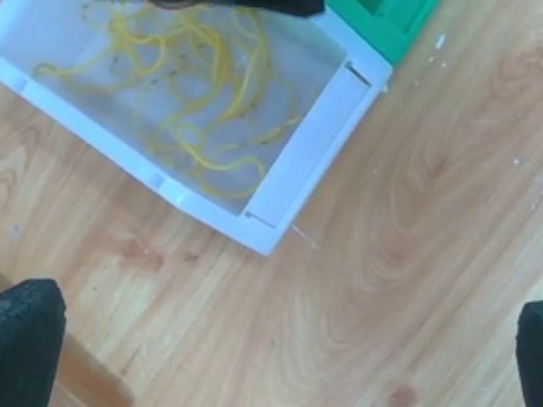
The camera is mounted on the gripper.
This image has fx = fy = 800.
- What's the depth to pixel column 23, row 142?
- Approximately 486 millimetres.
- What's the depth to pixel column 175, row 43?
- Approximately 464 millimetres.
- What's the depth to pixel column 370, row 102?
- Approximately 447 millimetres.
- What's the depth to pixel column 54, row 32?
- Approximately 445 millimetres.
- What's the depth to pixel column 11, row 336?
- Approximately 126 millimetres.
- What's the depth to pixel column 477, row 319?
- Approximately 425 millimetres.
